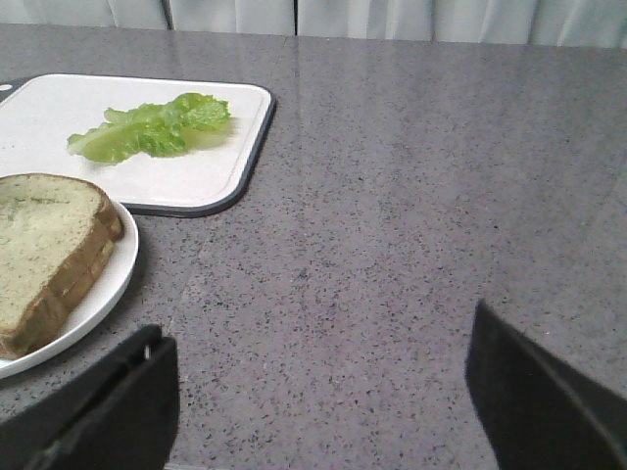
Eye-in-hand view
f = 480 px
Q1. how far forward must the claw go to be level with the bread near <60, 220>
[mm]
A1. Along the gripper's pointing direction, the bread near <60, 220> lies ahead of the fingertips by 226 mm.

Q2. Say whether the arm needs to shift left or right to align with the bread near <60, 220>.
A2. To line up with the bread near <60, 220>, the gripper must shift left.

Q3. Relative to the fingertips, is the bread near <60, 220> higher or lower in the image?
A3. In the image, the bread near <60, 220> appears higher than the fingertips.

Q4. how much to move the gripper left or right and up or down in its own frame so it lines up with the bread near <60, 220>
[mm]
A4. Aligning the claw with the bread near <60, 220> in the gripper's frame takes 183 mm left and 49 mm down.

